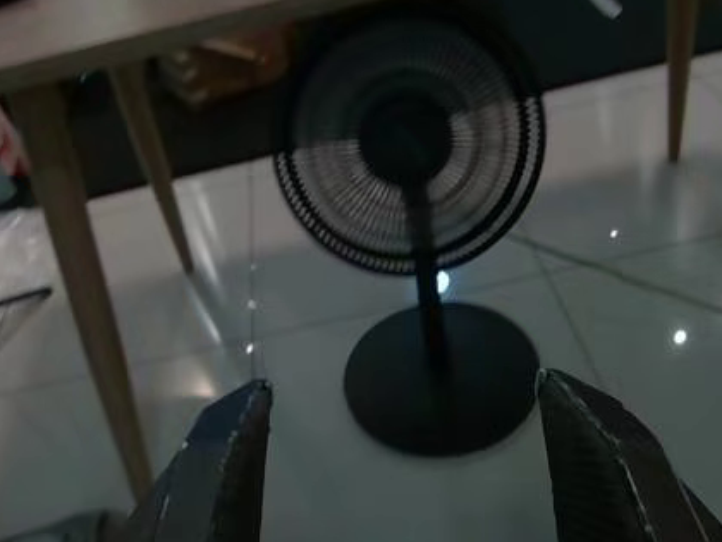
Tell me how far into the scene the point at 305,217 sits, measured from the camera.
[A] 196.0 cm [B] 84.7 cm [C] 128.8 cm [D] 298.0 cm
[B] 84.7 cm

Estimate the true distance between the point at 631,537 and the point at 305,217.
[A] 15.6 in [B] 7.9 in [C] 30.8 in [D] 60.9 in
[C] 30.8 in

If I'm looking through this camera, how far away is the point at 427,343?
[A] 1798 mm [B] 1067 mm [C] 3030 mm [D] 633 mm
[B] 1067 mm

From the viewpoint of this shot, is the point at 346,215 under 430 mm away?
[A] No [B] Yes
[A] No

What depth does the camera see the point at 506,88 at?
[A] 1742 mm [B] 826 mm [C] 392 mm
[B] 826 mm

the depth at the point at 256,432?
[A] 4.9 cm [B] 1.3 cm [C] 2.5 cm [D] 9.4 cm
[D] 9.4 cm

